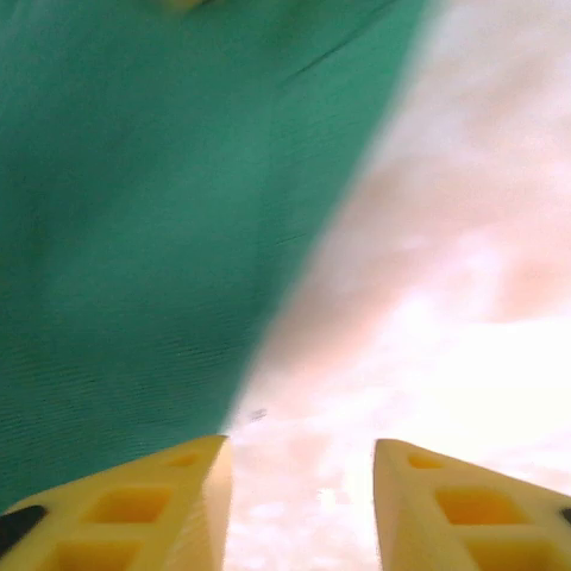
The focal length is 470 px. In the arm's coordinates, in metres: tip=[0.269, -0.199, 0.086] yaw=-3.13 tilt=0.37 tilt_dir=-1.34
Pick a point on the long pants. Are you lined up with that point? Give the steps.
Long pants: pixel (105, 238)
Spot straight below the gripper: (320, 363)
Offset right in the image ≈ -0.070 m
Offset up in the image ≈ 0.045 m
Image right, in the arm's axes = (cos(yaw), sin(yaw)) = (cos(-3.13), sin(-3.13)) = (-1.000, -0.012)
Image up, in the arm's axes = (-sin(yaw), cos(yaw)) = (0.012, -1.000)
Move = offset right × image right + offset up × image up = -0.070 × (-1.000, -0.012) + 0.045 × (0.012, -1.000) = (0.071, -0.044) m
Target = tip + move = (0.269, -0.199) + (0.071, -0.044) = (0.340, -0.243) m
Length of the move = √(0.071² + (-0.044)²) = 0.084 m
Lined up (within 0.02 m)? 0.084 ≥ 0.02, so no
